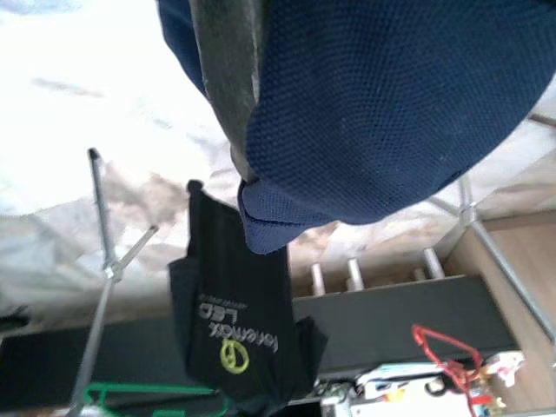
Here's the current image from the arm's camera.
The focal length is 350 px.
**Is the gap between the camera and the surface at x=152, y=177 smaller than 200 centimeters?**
Yes

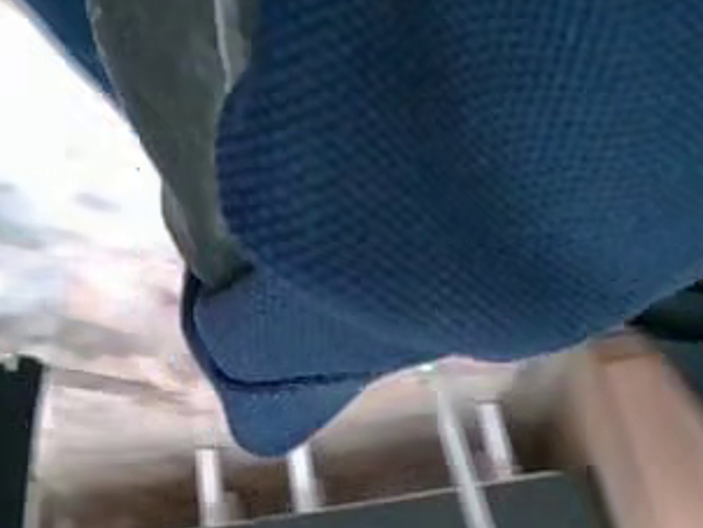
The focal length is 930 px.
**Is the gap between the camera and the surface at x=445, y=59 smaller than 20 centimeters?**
Yes

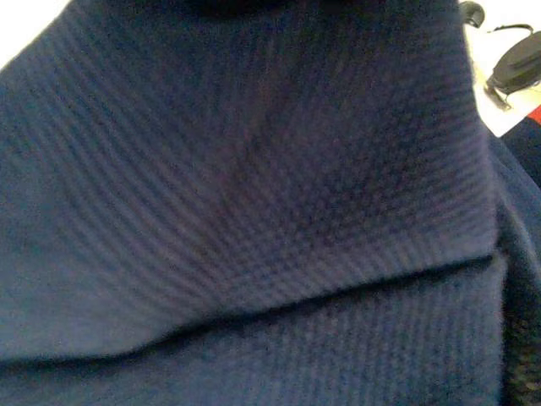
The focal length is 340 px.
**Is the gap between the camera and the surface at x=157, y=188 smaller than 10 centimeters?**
Yes

